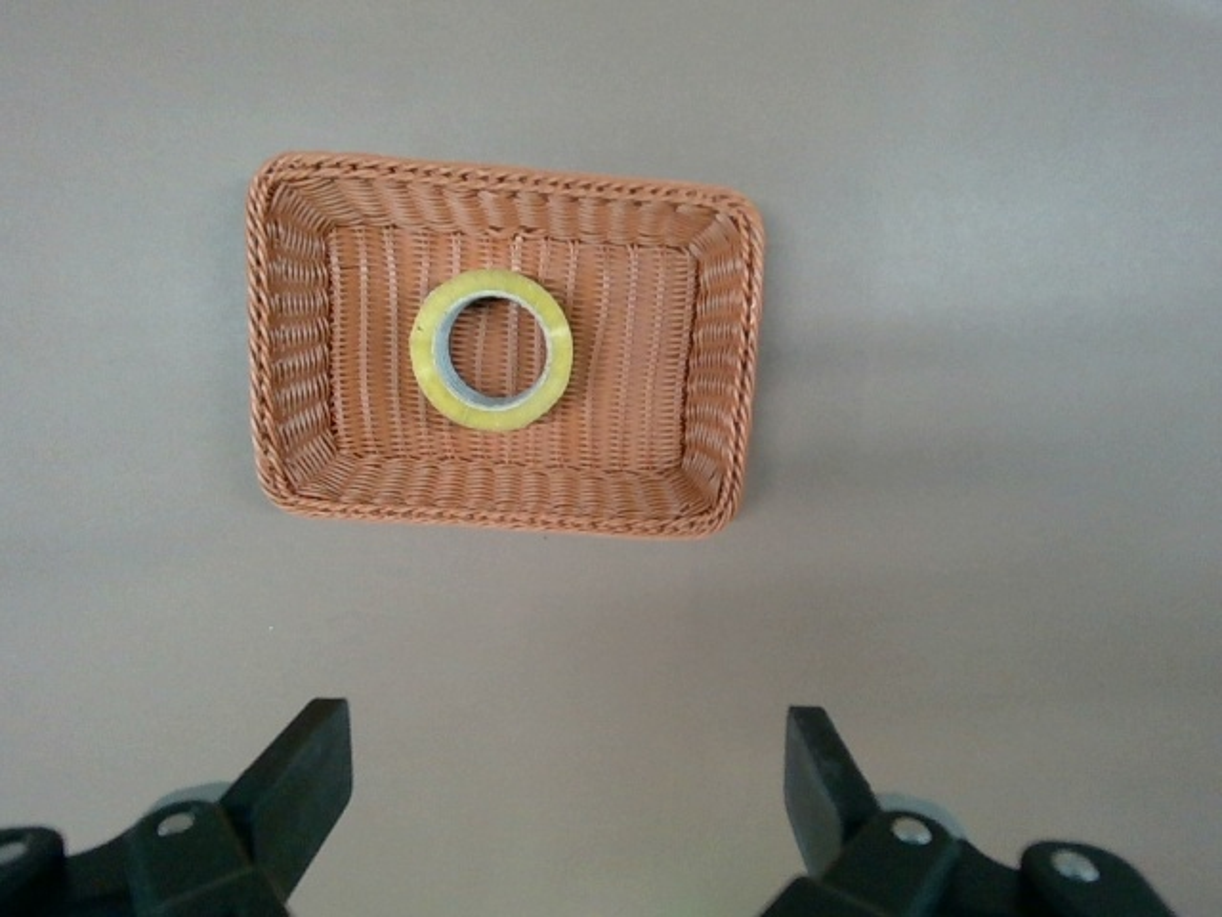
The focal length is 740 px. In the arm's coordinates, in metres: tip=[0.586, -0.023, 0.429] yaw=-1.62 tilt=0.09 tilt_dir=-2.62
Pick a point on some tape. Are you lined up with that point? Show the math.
Tape: at (472, 409)
Where the gripper would land: (577, 457)
Gap right in the image ≈ -0.073 m
Gap up in the image ≈ 0.043 m
Image right, in the arm's axes = (cos(yaw), sin(yaw)) = (cos(-1.62), sin(-1.62)) = (-0.049, -0.999)
Image up, in the arm's axes = (-sin(yaw), cos(yaw)) = (0.999, -0.049)
Move = gap right * image right + gap up * image up = -0.073 * (-0.049, -0.999) + 0.043 * (0.999, -0.049) = (0.047, 0.071) m
Target = tip + move = (0.586, -0.023) + (0.047, 0.071) = (0.633, 0.048) m
Distance to move = sqrt(0.047^2 + 0.071^2) = 0.085 m
Lined up (within 0.02 m)? 0.085 >= 0.02, so no
